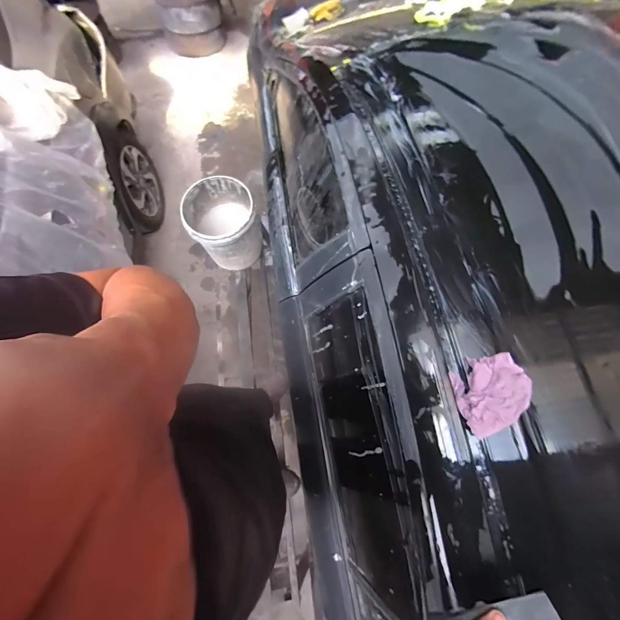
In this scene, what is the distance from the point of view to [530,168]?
59.0 centimetres

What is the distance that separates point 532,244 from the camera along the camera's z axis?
0.537m

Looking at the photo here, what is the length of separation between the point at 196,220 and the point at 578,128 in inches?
50.73

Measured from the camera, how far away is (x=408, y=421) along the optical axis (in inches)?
20.27

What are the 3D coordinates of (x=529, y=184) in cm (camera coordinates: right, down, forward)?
(42.2, -24.3, 57.9)

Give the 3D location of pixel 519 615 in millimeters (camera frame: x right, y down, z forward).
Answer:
(238, 347, 355)

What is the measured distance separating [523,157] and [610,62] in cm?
36.2

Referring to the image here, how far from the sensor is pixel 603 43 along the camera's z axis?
28.44 inches

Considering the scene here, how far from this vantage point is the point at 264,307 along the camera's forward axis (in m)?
1.933

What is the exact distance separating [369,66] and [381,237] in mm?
517

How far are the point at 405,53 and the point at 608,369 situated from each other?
1.539m

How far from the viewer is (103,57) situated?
1546 mm

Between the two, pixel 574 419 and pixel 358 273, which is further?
pixel 574 419

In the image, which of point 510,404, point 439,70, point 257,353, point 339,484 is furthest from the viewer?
point 257,353

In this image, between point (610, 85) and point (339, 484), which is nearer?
point (610, 85)

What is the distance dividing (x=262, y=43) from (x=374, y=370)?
5.617 ft

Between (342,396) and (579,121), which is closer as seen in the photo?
(579,121)

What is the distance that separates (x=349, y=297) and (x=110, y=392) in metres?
0.606

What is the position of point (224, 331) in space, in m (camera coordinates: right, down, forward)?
(-0.552, 0.134, 1.938)

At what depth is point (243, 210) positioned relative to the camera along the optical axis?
1432 millimetres

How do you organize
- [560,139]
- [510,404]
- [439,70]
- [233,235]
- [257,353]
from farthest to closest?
[257,353] > [233,235] > [439,70] > [560,139] > [510,404]

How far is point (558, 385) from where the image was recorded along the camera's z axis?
4.213ft

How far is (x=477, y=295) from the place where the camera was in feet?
1.720
